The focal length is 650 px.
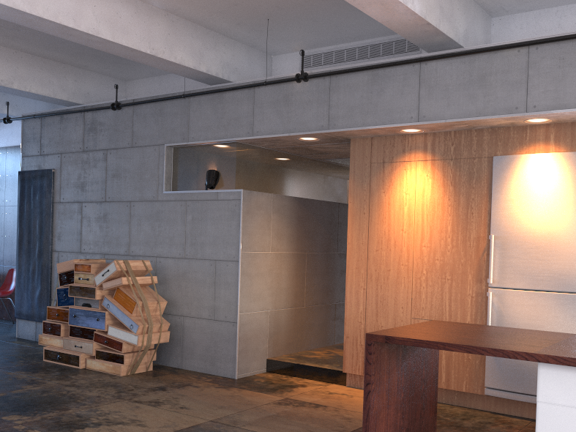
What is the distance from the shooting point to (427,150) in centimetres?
656

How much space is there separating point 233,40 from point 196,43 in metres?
0.64

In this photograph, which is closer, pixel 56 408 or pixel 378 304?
pixel 56 408

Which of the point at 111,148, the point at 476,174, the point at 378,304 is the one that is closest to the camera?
the point at 476,174

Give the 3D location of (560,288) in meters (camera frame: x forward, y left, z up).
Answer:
(5.65, -2.42, -0.64)

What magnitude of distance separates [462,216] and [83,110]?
5.40 m

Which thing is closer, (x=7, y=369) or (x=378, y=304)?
(x=378, y=304)

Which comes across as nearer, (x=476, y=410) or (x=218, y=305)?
(x=476, y=410)

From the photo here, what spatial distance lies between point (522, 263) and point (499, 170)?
90 centimetres

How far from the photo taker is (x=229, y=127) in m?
7.51

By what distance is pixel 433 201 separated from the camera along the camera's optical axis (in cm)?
649

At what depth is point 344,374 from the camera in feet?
23.1

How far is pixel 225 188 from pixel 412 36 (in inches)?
111

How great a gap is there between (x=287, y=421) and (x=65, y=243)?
5.02 m

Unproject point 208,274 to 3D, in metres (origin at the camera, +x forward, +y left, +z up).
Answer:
(7.58, 0.92, -0.69)

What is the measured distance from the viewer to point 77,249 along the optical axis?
906cm

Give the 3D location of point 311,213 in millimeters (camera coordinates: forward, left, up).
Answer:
(8463, -306, 31)

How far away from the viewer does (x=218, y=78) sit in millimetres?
7789

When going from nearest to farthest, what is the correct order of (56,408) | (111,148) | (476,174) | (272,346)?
(56,408), (476,174), (272,346), (111,148)

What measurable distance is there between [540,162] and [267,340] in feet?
12.2

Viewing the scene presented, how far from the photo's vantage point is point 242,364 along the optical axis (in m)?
7.35

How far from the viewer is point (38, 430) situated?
5.13 metres

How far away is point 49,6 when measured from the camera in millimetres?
5947
